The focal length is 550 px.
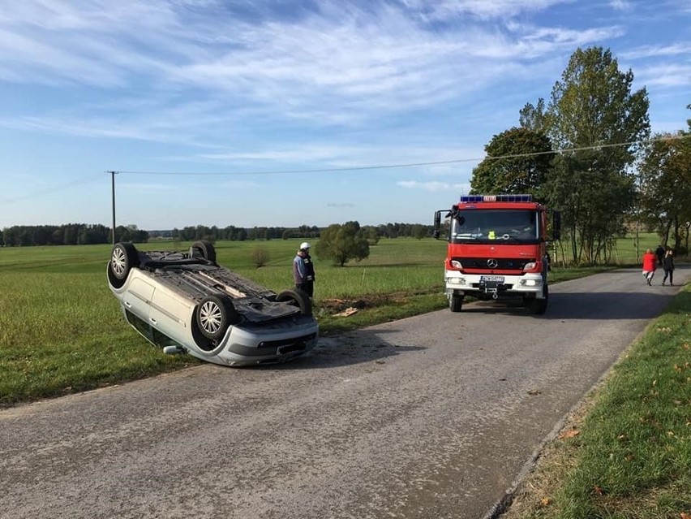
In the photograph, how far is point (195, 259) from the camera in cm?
943

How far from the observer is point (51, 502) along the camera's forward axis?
3463 millimetres

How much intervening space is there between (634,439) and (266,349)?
4216 millimetres

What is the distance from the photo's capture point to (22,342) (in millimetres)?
9883

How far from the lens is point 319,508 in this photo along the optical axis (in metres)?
3.44

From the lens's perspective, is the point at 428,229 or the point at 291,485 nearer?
the point at 291,485

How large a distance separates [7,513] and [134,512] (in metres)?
0.76

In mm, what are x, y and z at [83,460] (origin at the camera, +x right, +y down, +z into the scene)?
(-1981, 1523, 4137)

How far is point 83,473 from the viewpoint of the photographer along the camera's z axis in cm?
391

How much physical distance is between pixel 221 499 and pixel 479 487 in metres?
1.75

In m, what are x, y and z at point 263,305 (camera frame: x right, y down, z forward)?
(-1.17, 0.65, 7.73)

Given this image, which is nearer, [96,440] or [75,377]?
[96,440]

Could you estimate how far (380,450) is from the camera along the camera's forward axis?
174 inches

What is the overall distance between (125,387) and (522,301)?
36.7ft

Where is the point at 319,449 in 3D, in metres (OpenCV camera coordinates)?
(-0.21, 1.54, 4.42)

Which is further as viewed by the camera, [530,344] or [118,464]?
[530,344]

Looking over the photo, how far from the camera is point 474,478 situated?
392 centimetres

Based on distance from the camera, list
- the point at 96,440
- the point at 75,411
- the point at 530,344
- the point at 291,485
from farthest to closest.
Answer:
the point at 530,344, the point at 75,411, the point at 96,440, the point at 291,485

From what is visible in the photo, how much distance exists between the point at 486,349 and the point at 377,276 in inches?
806

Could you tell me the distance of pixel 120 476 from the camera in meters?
3.87

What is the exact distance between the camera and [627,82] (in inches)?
1420

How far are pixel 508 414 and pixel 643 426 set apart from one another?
1.23 meters

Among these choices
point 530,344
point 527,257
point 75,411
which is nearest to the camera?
point 75,411
